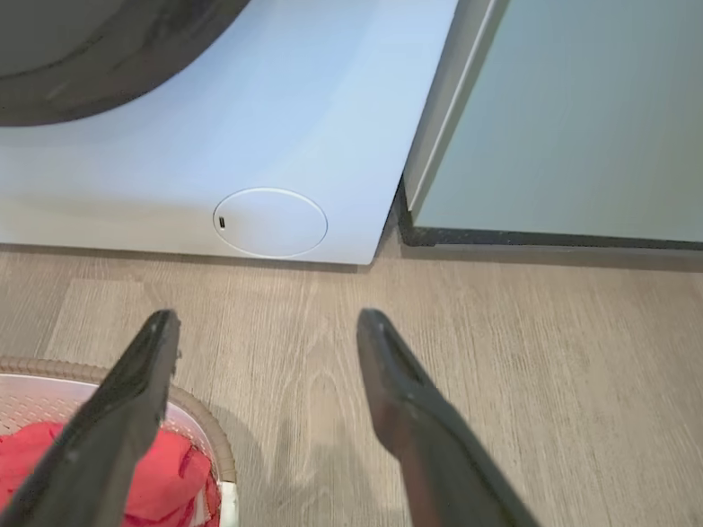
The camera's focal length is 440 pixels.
Q1. Find out if point (268, 174) is farther than 0.6 meters from the camera
A1. No.

Q2. Point (207, 335) or point (195, 16): which one is nearer the camera?
A2. Point (195, 16).

Q3. Tell me how far into the scene point (327, 65) sits, measured from the camera. Measure in meters.
A3. 0.283 meters.

Q4. Depth reading at point (512, 414) (meters)?
A4. 0.477 meters.

Q5. Which of point (617, 125) or point (515, 380) is the shorter distance from the camera?
A5. Point (617, 125).

